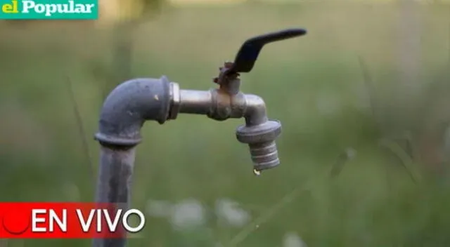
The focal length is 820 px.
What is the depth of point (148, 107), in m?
0.615
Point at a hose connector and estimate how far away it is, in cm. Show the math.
Pixel: (261, 143)
Opposite edges: (257, 125), (267, 168)
Size in the image = sqrt((267 - 257)**2 + (168 - 125)**2) = 44 px
Real size ~ 3.5 cm
Distance from the camera = focal length * real size / size in the image = 820 * 3.5 / 44 = 65.2 cm
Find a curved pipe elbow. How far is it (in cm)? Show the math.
Pixel: (133, 110)
Opposite edges: (98, 140), (167, 80)
Size in the image = sqrt((167 - 98)**2 + (140 - 80)**2) = 91 px
Real size ~ 6.9 cm
Distance from the camera = focal length * real size / size in the image = 820 * 6.9 / 91 = 62.2 cm
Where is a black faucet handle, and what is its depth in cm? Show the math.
Pixel: (256, 48)
Opposite edges: (225, 71), (301, 28)
Size in the image = sqrt((301 - 225)**2 + (71 - 28)**2) = 87 px
Real size ~ 6.4 cm
Distance from the camera = focal length * real size / size in the image = 820 * 6.4 / 87 = 60.3 cm
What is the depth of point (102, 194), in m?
0.638
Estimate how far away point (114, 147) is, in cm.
62.2
